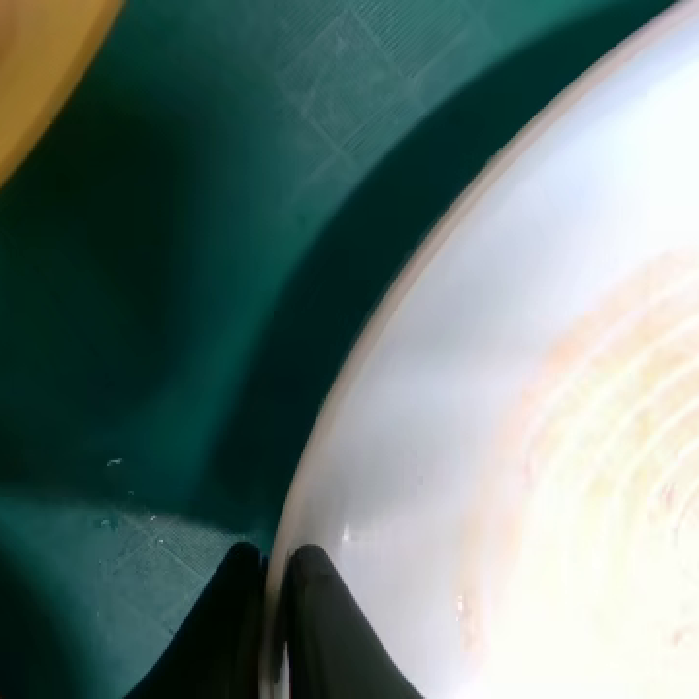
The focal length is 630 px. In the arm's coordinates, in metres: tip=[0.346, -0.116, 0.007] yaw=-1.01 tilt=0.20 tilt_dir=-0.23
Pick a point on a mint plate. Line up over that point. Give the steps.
Mint plate: at (624, 391)
Spot straight below the gripper: (261, 534)
Error right in the image ≈ 0.062 m
Error up in the image ≈ 0.023 m
Image right, in the arm's axes = (cos(yaw), sin(yaw)) = (cos(-1.01), sin(-1.01)) = (0.532, -0.847)
Image up, in the arm's axes = (-sin(yaw), cos(yaw)) = (0.847, 0.532)
Move = error right · image right + error up · image up = 0.062 · (0.532, -0.847) + 0.023 · (0.847, 0.532) = (0.052, -0.040) m
New position = tip + move = (0.346, -0.116) + (0.052, -0.040) = (0.398, -0.156) m
Length of the move = √(0.052² + (-0.040)²) = 0.066 m
Lined up already (within 0.02 m)? 0.066 ≥ 0.02, so no
